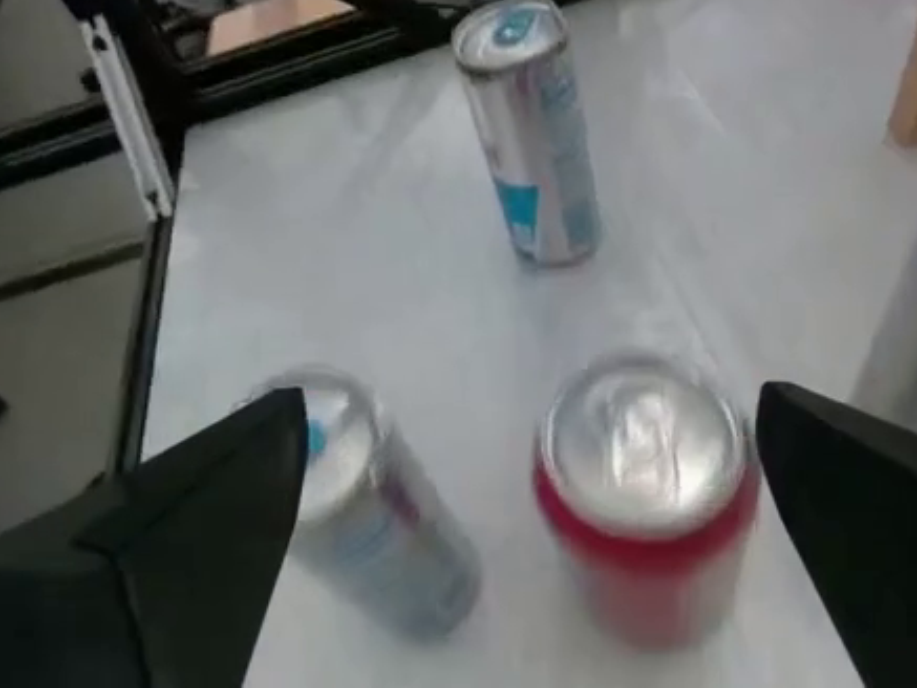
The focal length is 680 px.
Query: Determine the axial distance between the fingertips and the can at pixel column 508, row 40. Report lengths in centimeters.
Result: 22.9 centimeters
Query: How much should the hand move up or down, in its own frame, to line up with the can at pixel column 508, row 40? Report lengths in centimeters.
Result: 6.2 centimeters up
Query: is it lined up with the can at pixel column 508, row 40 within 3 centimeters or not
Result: nope
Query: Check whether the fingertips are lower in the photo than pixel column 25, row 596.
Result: nope
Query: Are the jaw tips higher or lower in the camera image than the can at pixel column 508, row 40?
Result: lower
